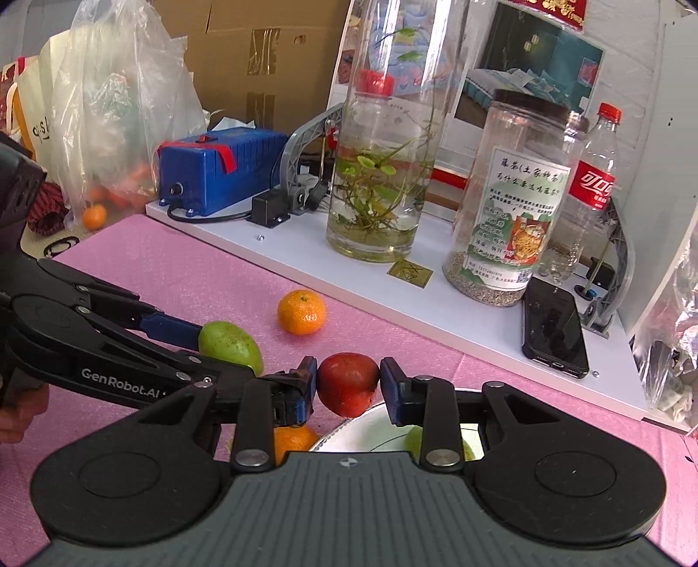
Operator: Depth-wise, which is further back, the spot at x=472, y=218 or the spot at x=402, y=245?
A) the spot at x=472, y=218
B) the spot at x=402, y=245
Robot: B
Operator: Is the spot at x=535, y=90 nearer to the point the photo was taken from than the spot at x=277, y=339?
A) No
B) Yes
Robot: A
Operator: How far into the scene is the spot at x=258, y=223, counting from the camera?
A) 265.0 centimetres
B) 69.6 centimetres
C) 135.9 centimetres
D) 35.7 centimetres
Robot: D
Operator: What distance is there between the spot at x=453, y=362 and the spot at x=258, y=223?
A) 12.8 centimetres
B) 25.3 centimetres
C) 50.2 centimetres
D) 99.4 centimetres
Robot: B
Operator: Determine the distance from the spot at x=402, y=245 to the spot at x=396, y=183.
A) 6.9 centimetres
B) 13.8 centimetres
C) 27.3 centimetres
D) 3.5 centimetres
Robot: A
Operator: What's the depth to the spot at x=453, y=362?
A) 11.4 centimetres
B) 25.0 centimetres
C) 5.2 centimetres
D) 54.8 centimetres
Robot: B
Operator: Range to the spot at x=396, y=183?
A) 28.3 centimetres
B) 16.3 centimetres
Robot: A
